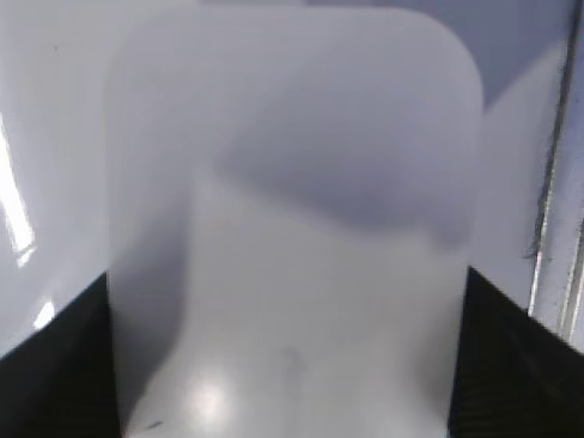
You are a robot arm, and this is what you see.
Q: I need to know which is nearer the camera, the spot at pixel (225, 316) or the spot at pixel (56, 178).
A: spot at pixel (225, 316)
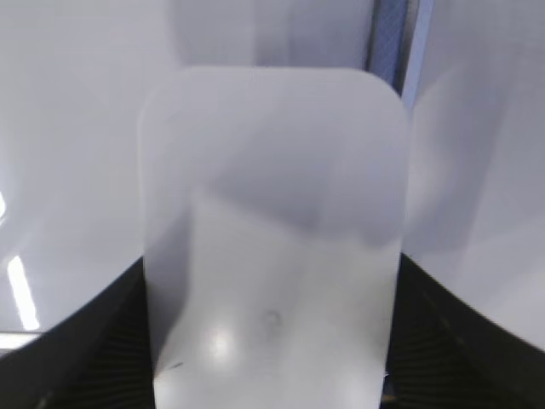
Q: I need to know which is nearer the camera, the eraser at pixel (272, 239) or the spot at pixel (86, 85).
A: eraser at pixel (272, 239)
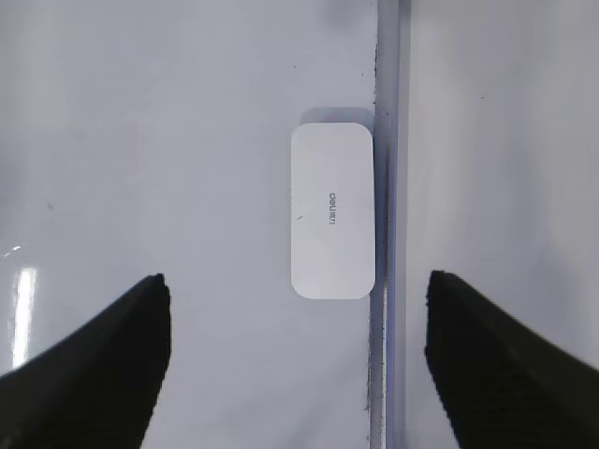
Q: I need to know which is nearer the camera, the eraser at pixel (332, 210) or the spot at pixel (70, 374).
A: spot at pixel (70, 374)
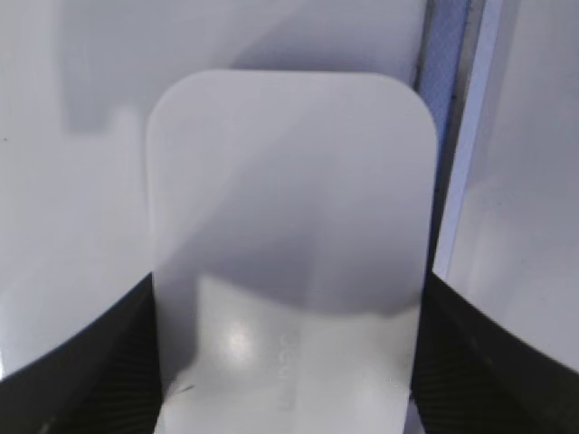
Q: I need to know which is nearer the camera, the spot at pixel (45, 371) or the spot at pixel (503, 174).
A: spot at pixel (45, 371)
